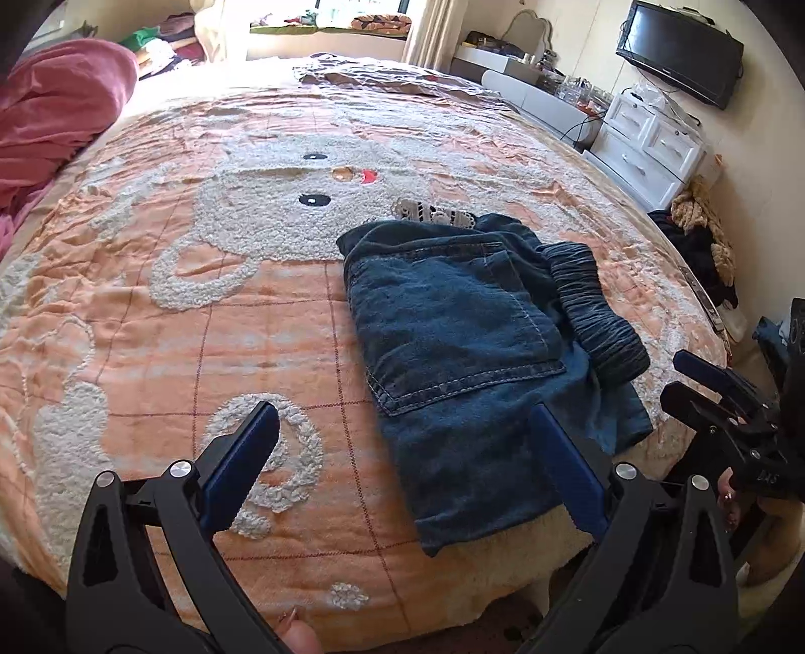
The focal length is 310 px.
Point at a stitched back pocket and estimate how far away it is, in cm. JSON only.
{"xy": [453, 322], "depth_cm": 14.3}
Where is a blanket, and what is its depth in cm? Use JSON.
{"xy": [202, 312], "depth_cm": 17.3}
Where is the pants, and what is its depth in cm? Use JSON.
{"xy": [468, 342], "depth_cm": 13.6}
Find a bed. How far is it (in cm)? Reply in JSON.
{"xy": [151, 312], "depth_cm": 16.4}
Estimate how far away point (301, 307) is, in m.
0.192
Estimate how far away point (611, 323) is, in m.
0.143
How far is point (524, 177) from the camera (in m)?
0.416
